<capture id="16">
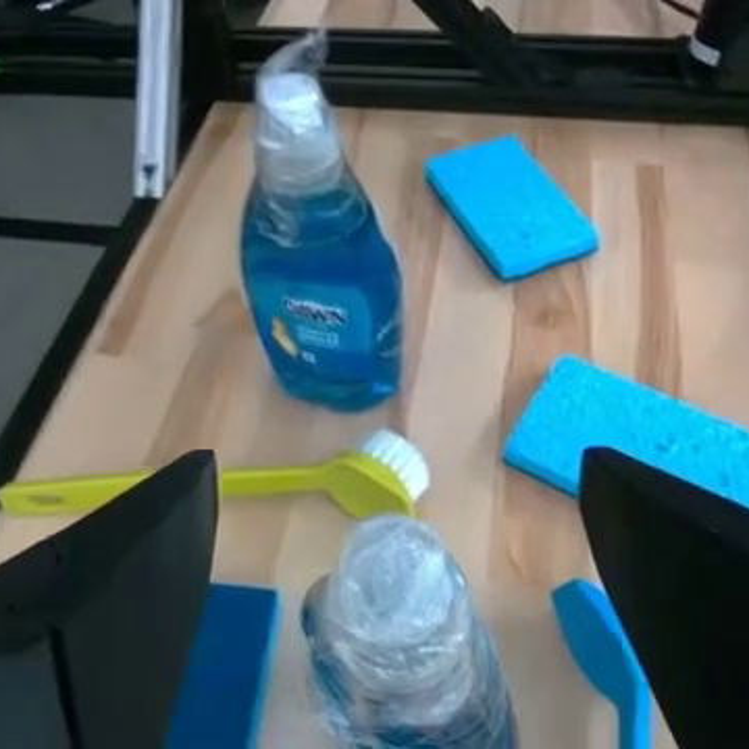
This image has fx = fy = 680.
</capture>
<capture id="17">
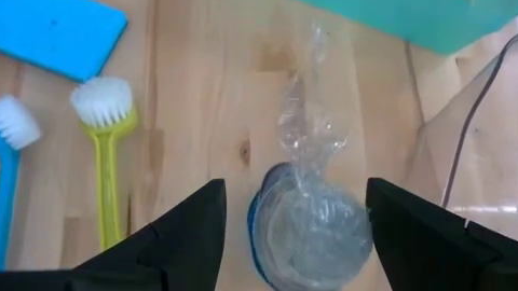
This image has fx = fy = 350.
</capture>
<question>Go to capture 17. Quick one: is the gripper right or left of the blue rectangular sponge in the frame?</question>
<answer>Right</answer>
